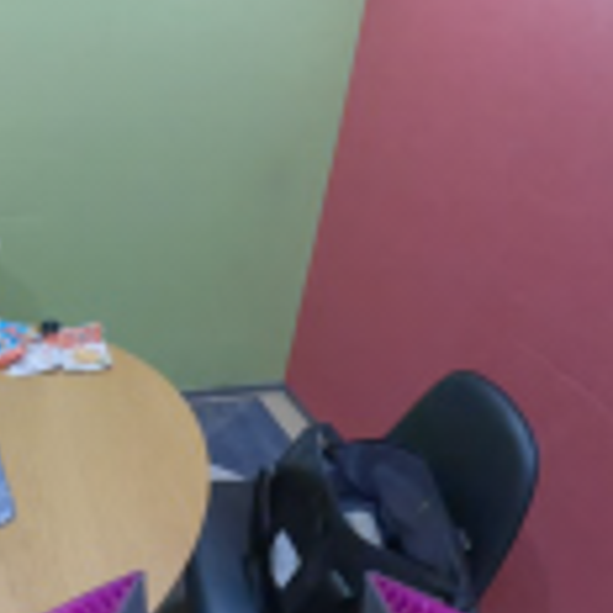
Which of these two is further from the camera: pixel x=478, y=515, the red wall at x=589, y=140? the red wall at x=589, y=140
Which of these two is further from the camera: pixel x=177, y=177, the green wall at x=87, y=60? pixel x=177, y=177
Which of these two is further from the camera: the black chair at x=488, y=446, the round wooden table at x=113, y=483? the black chair
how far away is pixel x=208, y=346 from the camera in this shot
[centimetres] 189.8 centimetres
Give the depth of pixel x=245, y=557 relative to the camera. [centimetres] 75.2 centimetres
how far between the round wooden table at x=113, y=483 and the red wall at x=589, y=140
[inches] 49.8 inches
